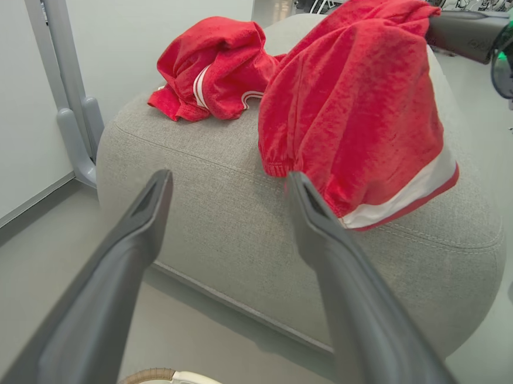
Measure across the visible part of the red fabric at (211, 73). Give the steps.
Real size: about 13.6 cm
Edges: (188, 120), (238, 21)
Size in pixels = sqrt((238 - 188)^2 + (120 - 21)^2) = 111 px
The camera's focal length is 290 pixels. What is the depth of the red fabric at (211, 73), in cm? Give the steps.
Depth = focal length * real size / size in pixels = 290 * 13.6 / 111 = 35.5 cm
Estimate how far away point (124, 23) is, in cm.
66.5
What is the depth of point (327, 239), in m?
0.084
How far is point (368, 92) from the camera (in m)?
0.210
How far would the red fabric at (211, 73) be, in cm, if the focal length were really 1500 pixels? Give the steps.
Depth = focal length * real size / size in pixels = 1500 * 13.6 / 111 = 183.8 cm
